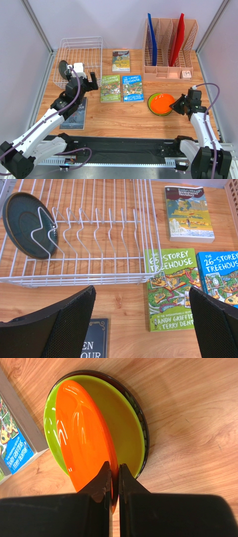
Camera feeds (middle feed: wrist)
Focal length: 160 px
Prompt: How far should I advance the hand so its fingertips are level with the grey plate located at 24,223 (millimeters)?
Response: Approximately 203 millimeters.

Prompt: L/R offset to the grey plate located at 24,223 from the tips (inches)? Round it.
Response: 10 inches to the left.

